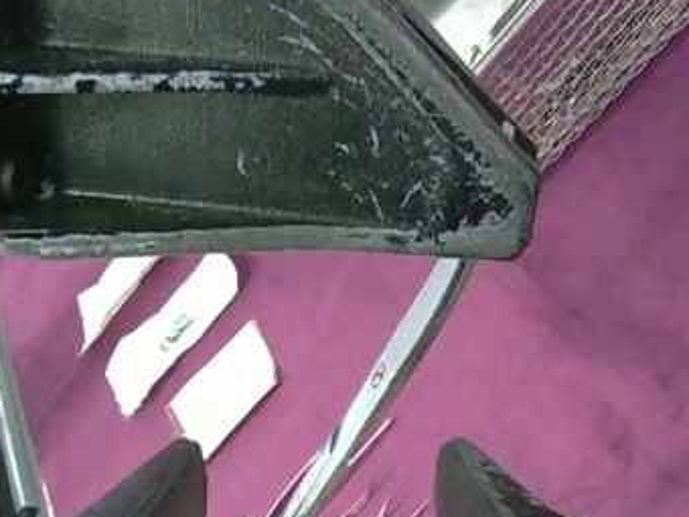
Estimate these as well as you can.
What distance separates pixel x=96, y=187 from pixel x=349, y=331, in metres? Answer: 0.266 m
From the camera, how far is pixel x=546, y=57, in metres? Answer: 0.301 m
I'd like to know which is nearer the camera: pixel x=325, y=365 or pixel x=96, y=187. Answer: pixel x=96, y=187
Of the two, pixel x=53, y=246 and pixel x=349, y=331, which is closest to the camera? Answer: pixel x=53, y=246
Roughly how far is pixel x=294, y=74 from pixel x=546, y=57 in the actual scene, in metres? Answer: 0.202 m
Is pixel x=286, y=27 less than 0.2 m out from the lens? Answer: yes
